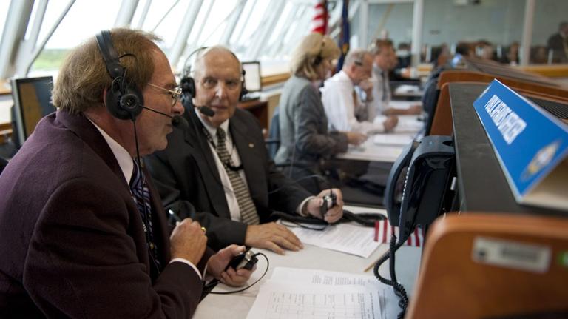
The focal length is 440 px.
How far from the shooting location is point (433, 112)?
4.96 feet

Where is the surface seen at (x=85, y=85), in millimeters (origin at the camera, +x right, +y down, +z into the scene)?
(-434, -162, 956)

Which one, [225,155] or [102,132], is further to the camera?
[225,155]

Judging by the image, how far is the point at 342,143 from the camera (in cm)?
271

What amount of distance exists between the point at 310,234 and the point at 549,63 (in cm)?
870

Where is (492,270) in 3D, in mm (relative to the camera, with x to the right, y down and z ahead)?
(159, 85, 334)

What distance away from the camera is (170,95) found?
1.10 meters

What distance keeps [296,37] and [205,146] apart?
1003 cm

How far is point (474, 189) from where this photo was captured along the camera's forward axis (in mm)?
432

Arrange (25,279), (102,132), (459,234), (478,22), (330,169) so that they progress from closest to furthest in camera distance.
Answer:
1. (459,234)
2. (25,279)
3. (102,132)
4. (330,169)
5. (478,22)

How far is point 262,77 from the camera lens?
6.00m

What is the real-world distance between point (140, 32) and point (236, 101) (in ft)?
2.65

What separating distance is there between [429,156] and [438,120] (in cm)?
68

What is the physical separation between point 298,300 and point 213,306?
0.21 m

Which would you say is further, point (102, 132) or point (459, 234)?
point (102, 132)

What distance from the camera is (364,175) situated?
230 centimetres

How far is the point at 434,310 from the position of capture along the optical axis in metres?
0.37

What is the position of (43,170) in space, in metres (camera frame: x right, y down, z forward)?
(-0.45, 0.02, 0.82)

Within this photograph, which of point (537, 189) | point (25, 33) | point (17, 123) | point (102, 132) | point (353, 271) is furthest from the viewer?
point (25, 33)

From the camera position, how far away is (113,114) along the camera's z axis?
0.97 m

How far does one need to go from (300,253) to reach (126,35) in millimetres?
785

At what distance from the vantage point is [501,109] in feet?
2.21

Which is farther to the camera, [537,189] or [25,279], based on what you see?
[25,279]
